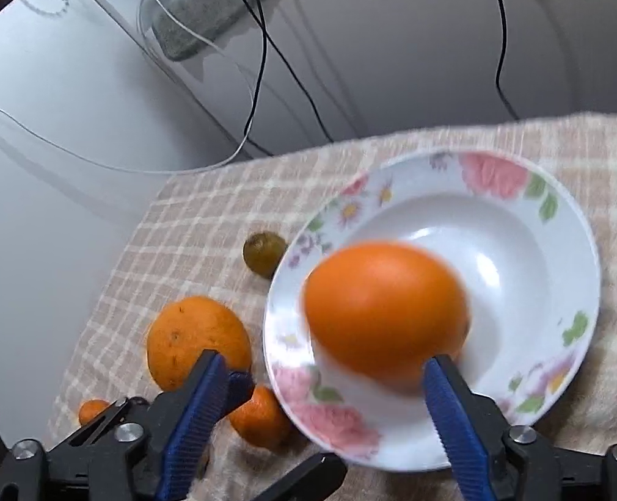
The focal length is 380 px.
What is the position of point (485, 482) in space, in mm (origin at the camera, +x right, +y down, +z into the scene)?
(35, 46, 58)

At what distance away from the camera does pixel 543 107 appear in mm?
342

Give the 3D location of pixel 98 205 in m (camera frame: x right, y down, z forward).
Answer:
(-0.299, -0.066, 0.473)

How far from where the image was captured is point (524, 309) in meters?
0.152

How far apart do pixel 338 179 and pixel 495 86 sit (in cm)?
22.5

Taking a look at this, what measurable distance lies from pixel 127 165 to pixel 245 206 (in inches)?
10.65

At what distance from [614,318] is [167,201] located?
0.499 meters

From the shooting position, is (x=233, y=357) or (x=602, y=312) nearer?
(x=602, y=312)

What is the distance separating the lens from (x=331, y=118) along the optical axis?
515mm

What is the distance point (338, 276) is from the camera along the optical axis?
157 mm

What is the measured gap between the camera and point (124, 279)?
0.437 metres

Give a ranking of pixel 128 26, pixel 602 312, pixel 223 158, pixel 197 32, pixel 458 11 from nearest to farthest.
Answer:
pixel 602 312
pixel 458 11
pixel 197 32
pixel 128 26
pixel 223 158

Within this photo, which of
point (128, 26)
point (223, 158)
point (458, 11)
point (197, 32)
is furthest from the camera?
point (223, 158)

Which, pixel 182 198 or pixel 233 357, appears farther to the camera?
pixel 182 198

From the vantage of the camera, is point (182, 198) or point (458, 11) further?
point (182, 198)

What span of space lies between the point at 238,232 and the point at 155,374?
158 millimetres

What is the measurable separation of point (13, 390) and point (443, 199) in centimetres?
54.6

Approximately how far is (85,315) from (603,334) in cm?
56.0

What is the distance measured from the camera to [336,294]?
154mm

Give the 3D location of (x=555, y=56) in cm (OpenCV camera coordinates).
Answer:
(24.7, -20.1, 28.3)

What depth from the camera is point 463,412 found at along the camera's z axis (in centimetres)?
7.8

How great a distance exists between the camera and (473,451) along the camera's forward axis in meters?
0.067

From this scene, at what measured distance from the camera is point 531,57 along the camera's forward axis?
0.300 meters
